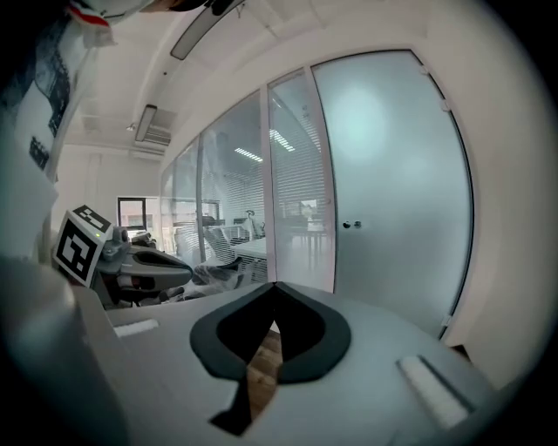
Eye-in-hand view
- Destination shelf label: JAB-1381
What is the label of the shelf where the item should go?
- The item should go to the shelf labelled JAB-1381.
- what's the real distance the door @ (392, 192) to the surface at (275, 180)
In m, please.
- The straight-line distance between the door @ (392, 192) and the surface at (275, 180) is 0.688 meters.
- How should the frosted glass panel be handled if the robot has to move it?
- Gently, without knocking the glass.
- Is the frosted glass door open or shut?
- The frosted glass door looks shut.
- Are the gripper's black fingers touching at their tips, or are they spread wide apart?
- The gripper is closed, with the tips of its black fingers together.
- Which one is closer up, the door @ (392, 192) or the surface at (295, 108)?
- Between the door @ (392, 192) and the surface at (295, 108), the one that comes first in depth is the door @ (392, 192).
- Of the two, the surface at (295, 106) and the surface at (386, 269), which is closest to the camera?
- Of the surface at (295, 106) and the surface at (386, 269), the camera is closer to the surface at (386, 269).
